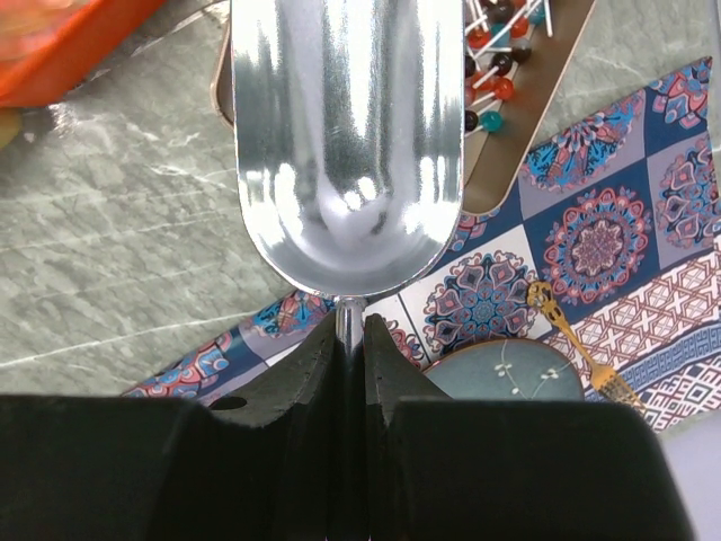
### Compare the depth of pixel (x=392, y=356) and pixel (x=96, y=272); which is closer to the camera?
Pixel (x=392, y=356)

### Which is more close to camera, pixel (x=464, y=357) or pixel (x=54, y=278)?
Pixel (x=54, y=278)

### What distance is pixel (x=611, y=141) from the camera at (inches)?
13.5 in

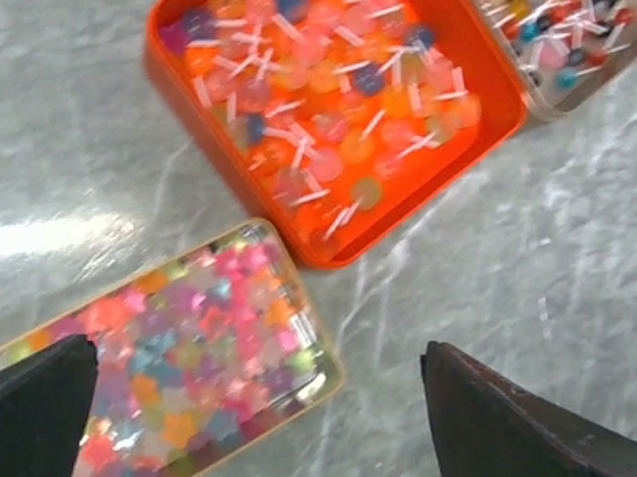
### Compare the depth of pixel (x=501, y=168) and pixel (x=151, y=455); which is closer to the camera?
Pixel (x=151, y=455)

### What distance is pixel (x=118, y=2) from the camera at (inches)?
15.4 in

